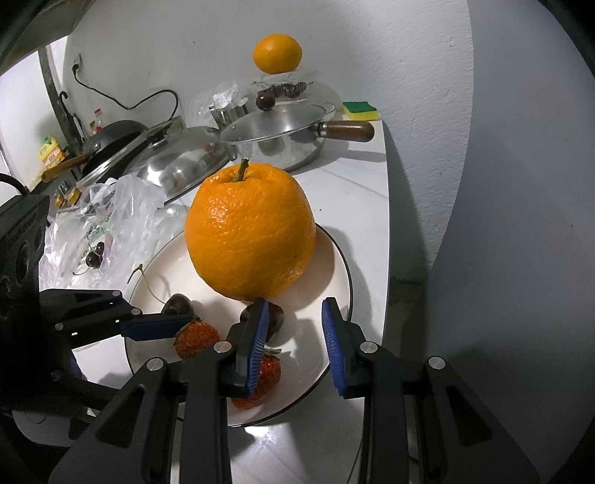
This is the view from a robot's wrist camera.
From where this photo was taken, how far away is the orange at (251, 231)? 11.8 cm
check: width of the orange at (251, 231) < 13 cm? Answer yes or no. yes
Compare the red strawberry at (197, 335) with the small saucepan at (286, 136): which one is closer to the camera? the red strawberry
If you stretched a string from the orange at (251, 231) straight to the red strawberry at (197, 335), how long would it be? 7.6 cm
